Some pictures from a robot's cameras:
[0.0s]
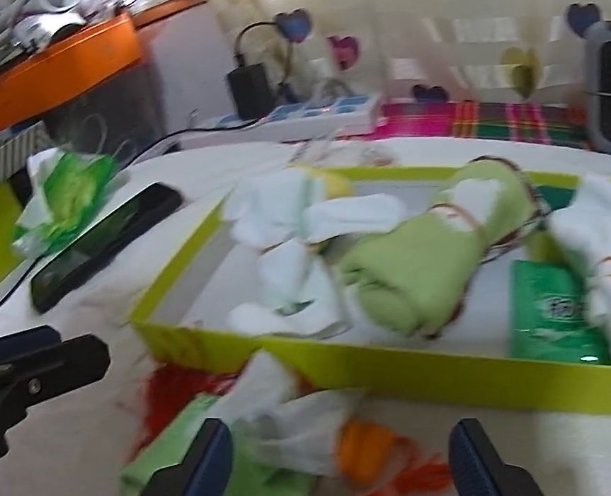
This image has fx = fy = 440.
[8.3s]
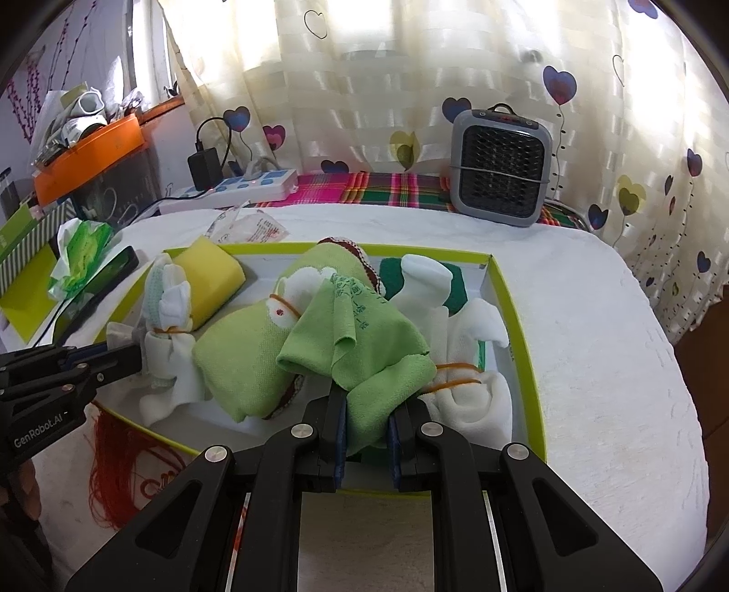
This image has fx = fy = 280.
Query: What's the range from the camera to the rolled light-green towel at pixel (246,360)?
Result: approx. 0.119 metres
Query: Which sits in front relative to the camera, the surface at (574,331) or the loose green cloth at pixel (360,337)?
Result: the loose green cloth at pixel (360,337)
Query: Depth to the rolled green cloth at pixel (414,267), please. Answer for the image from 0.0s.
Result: approx. 0.182 metres
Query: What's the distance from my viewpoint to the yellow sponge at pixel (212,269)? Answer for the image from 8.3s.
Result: approx. 0.179 metres
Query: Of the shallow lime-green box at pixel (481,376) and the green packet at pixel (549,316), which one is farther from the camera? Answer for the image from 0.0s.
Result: the green packet
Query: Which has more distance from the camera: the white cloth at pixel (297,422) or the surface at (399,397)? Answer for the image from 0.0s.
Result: the surface at (399,397)
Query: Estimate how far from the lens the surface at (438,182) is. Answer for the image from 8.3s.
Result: approx. 0.398 metres
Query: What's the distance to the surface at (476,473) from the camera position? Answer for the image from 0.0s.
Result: approx. 0.082 metres
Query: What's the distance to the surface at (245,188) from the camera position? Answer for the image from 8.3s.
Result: approx. 0.365 metres
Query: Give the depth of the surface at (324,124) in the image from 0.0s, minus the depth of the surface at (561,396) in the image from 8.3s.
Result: 0.340 metres
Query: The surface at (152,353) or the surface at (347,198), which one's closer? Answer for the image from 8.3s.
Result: the surface at (152,353)
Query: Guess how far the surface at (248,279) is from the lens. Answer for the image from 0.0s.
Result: approx. 0.266 metres
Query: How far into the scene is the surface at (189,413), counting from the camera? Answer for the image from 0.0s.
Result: approx. 0.167 metres
